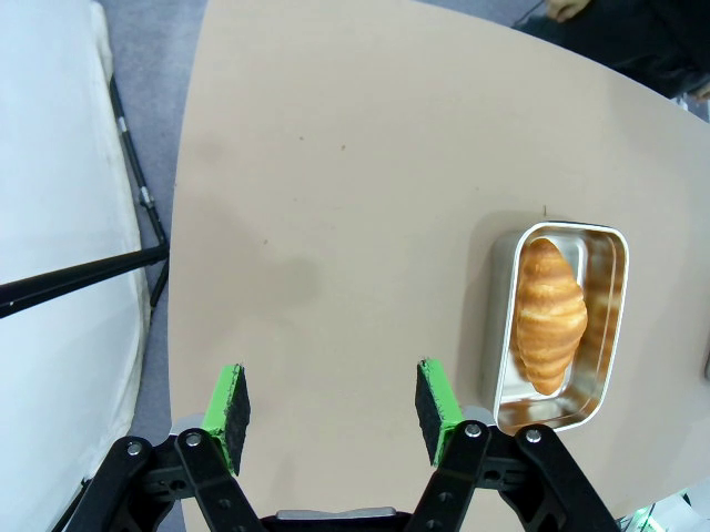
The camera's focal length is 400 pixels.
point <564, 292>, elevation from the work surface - 5 cm
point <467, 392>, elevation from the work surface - 0 cm
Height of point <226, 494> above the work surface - 25 cm
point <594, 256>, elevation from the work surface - 2 cm
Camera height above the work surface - 32 cm
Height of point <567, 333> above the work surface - 5 cm
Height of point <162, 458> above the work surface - 23 cm
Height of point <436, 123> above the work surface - 0 cm
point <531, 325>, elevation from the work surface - 3 cm
